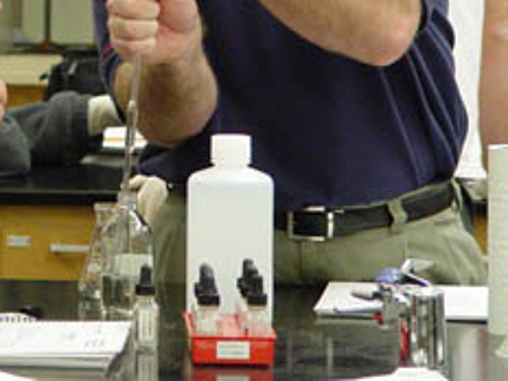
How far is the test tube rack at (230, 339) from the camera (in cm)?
275.1
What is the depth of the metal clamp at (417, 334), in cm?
273.9
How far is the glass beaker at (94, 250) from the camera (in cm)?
313.1
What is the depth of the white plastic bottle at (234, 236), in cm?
286.6
